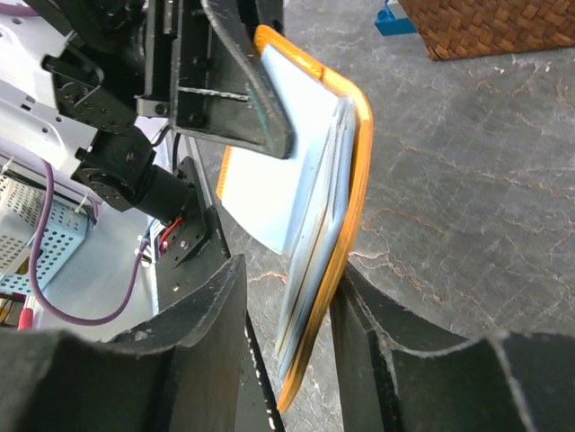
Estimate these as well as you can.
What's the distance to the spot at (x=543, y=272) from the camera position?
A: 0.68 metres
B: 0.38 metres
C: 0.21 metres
C: 0.21 metres
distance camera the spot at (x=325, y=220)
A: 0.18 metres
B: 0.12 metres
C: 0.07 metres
B: 0.12 metres
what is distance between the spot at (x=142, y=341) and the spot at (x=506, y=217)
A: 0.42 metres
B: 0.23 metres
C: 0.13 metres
B: 0.23 metres
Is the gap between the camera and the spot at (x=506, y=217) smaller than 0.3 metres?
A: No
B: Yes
B: Yes
